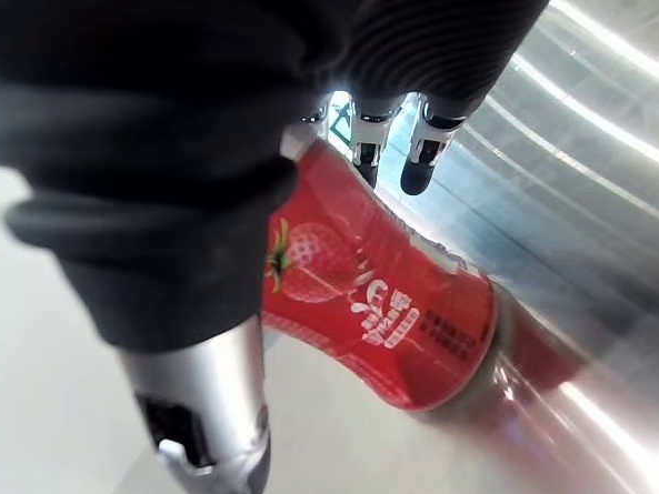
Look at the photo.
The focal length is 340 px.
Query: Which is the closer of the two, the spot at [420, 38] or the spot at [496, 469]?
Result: spot at [420, 38]
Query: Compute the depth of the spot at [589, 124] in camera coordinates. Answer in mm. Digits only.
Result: 173
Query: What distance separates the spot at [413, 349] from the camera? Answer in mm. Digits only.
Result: 134
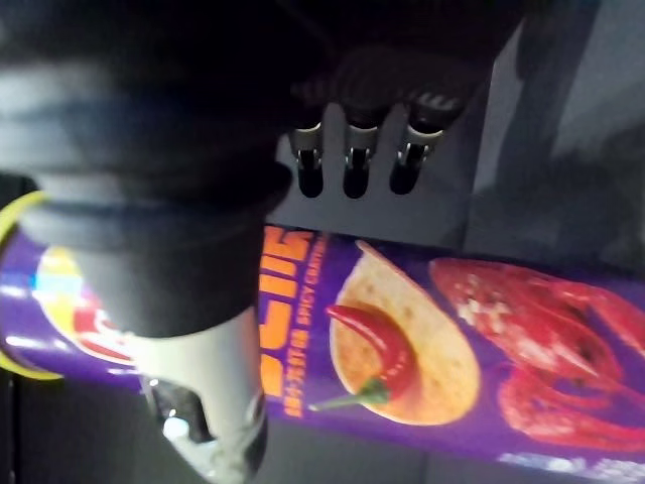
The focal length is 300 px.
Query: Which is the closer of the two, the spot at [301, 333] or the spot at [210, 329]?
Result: spot at [210, 329]
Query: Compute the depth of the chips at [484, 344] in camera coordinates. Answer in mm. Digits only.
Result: 84
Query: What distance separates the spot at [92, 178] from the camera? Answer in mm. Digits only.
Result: 44
